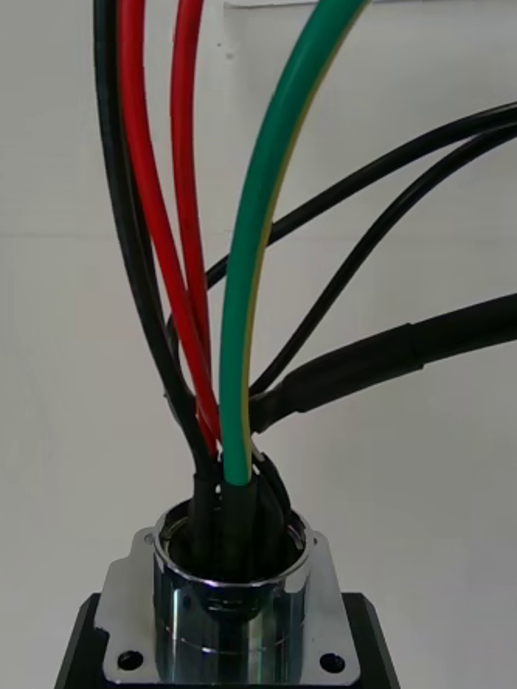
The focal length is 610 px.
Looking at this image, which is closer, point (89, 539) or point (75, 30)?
point (89, 539)

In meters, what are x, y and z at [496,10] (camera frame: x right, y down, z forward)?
(0.120, -0.169, 0.305)

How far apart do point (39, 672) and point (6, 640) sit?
1.9cm

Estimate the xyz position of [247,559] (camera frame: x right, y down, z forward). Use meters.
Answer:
(-0.002, 0.032, 0.091)

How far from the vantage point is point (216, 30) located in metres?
0.324

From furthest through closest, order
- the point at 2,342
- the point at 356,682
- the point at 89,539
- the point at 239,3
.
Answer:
the point at 239,3 → the point at 2,342 → the point at 89,539 → the point at 356,682

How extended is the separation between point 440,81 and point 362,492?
20.1 cm

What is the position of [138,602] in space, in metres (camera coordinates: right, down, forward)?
(-0.019, 0.041, 0.097)

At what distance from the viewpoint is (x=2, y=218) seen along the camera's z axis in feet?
1.008

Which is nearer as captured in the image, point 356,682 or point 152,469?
point 356,682

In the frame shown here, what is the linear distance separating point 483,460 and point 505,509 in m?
0.020

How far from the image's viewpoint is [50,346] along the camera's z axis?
28.3 cm

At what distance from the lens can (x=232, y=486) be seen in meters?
0.089

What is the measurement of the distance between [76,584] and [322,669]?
0.191m

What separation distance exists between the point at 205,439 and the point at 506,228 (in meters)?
0.225

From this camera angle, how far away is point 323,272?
0.905 ft

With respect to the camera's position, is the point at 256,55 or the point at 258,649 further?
the point at 256,55

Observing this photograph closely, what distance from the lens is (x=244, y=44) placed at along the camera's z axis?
31.9 centimetres

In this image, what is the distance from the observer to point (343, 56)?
308 millimetres

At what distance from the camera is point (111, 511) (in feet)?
0.841

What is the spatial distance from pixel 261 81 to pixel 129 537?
0.230 metres

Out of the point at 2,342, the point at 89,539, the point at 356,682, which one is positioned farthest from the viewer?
the point at 2,342

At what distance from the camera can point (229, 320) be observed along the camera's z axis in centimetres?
7.7
